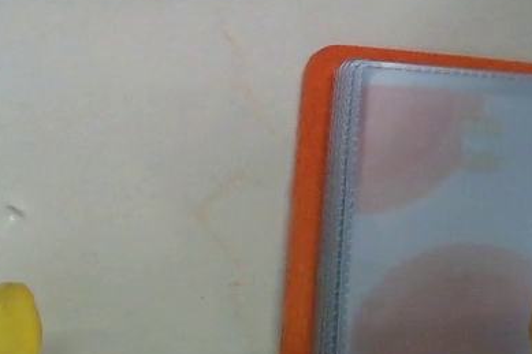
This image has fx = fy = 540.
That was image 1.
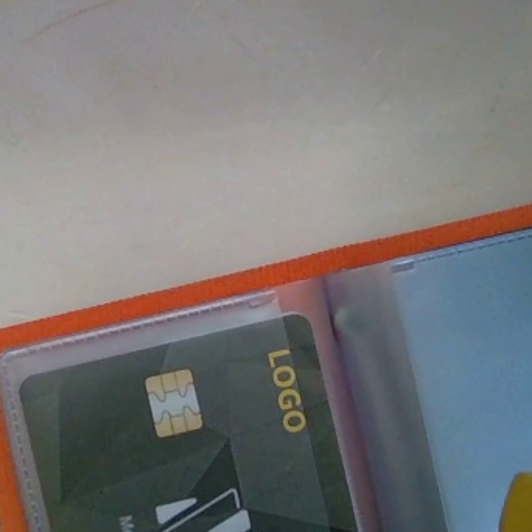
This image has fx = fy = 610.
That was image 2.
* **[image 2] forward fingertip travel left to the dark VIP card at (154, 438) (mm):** 21
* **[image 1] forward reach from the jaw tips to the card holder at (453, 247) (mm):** 26
